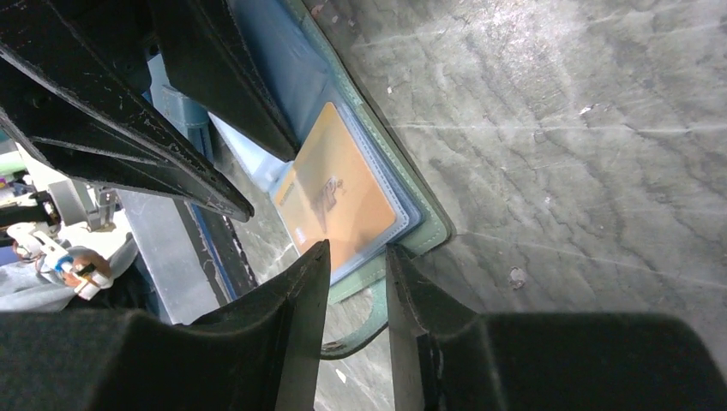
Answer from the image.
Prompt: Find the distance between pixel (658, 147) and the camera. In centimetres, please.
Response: 8.0 cm.

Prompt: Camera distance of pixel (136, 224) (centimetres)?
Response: Around 63.7 cm.

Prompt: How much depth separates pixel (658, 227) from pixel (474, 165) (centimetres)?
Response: Estimated 3.0 cm.

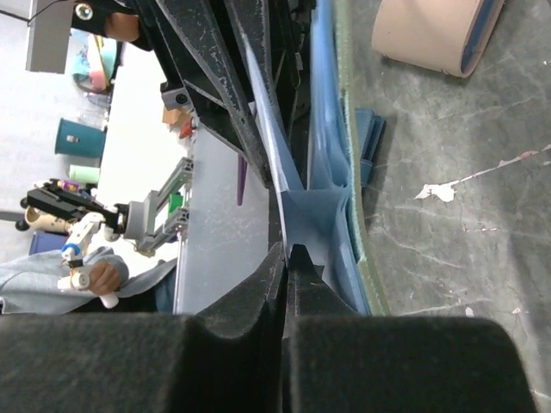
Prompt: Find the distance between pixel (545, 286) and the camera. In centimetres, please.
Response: 18.0 cm.

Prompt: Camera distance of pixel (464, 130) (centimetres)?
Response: Around 23.9 cm.

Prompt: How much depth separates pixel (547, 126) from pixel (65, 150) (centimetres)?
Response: Estimated 239.5 cm.

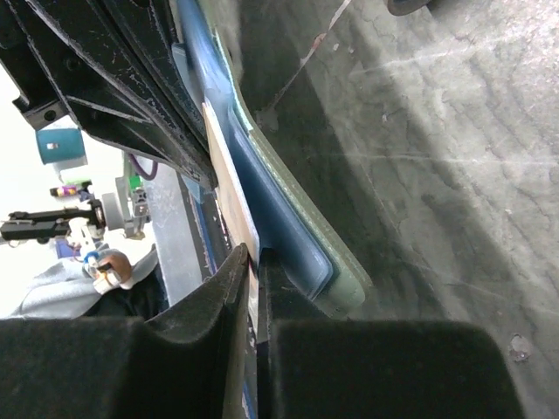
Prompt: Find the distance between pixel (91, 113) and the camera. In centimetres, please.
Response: 18.3 cm.

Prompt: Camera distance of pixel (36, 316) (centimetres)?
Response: Around 105.4 cm.

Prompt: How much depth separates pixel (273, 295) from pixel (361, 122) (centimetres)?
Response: Estimated 4.3 cm.

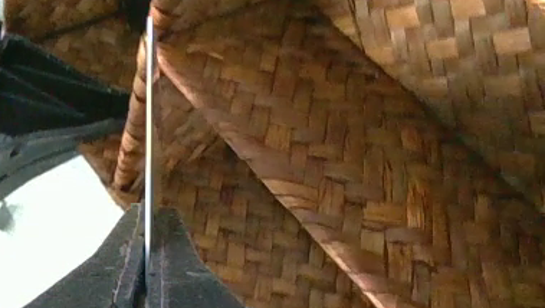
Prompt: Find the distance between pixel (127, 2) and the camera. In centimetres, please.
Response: 33.7 cm.

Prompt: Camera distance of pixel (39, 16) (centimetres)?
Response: Around 29.8 cm.

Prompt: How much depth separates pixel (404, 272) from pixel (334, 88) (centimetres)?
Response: Estimated 3.7 cm.

